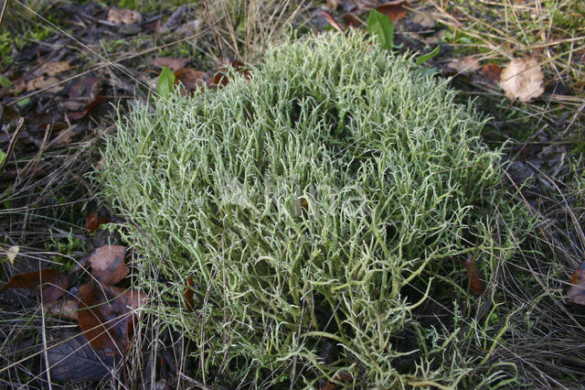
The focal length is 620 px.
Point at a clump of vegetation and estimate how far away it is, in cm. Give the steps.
Pixel: (315, 219)
Edge pixels: (103, 157), (494, 270)
Size in the image = √((494 - 103)² + (270 - 157)²) = 407 px
Physical size ≈ 24.4 cm
Distance from the camera = focal length · physical size / size in the image = 620 · 24.4 / 407 = 37.2 cm
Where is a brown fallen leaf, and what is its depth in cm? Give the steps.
Pixel: (108, 315)
Edge pixels: (102, 283), (114, 353)
Size in the image = √((114 - 102)² + (353 - 283)²) = 71 px
Physical size ≈ 4.3 cm
Distance from the camera = focal length · physical size / size in the image = 620 · 4.3 / 71 = 37.5 cm
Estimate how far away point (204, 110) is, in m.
0.43
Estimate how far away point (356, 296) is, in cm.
33.6
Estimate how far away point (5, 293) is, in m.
0.40
